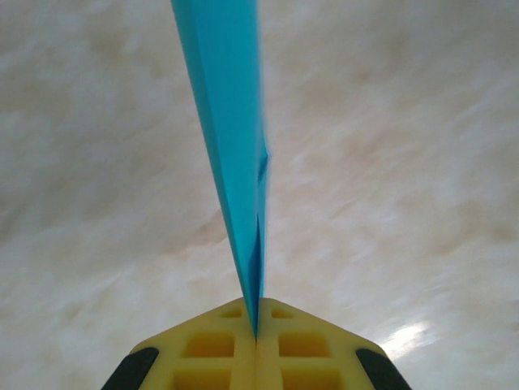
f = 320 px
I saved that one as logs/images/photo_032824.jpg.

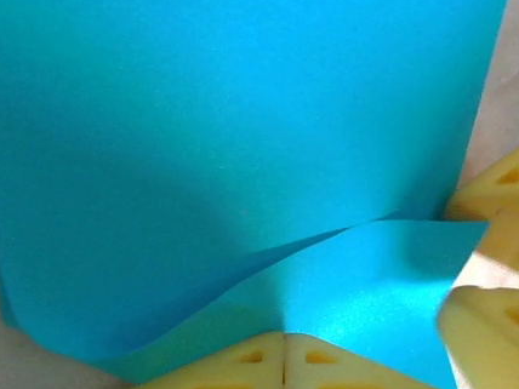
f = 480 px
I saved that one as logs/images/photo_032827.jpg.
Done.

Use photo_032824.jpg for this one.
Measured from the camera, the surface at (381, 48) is 348 mm away.
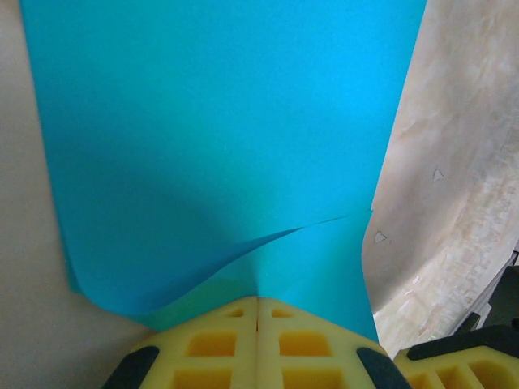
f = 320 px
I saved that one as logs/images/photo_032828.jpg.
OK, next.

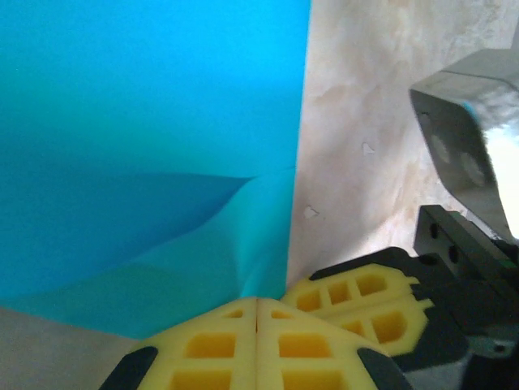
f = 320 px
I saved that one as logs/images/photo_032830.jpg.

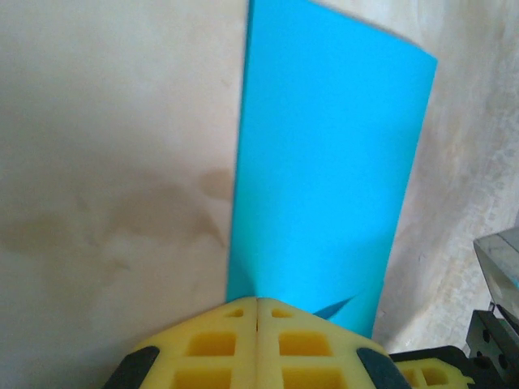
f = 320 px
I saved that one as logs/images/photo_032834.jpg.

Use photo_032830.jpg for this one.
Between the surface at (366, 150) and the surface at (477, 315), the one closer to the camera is the surface at (477, 315).
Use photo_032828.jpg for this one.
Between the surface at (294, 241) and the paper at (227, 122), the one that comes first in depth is the paper at (227, 122).
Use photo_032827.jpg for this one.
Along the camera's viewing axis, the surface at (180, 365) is 78 mm out.
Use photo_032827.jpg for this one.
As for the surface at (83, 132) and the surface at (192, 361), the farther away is the surface at (192, 361).
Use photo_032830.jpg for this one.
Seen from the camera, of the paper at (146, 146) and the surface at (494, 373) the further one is the surface at (494, 373).
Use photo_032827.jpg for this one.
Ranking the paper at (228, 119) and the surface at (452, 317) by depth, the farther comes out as the surface at (452, 317).
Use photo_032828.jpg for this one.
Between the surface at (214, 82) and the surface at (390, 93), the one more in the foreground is the surface at (214, 82).
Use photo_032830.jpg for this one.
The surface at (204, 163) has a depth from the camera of 84 mm.
